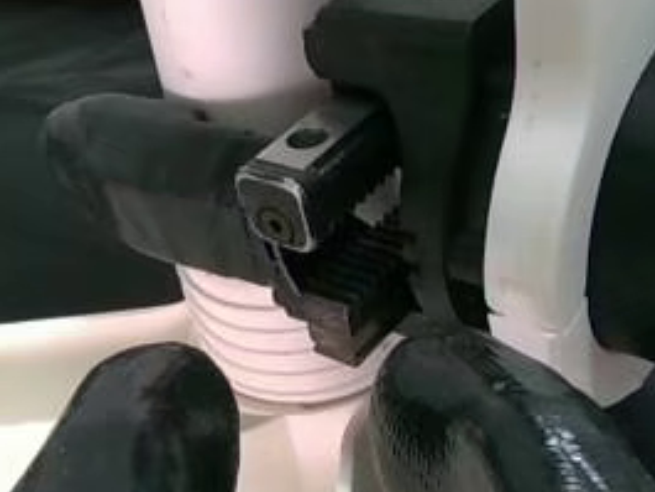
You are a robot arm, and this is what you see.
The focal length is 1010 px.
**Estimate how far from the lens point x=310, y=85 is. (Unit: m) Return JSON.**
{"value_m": 0.151}

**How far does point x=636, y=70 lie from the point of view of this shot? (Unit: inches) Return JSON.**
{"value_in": 4.7}

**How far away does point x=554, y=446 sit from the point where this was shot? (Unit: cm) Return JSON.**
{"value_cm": 7.2}

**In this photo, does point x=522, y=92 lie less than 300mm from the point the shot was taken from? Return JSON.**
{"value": true}

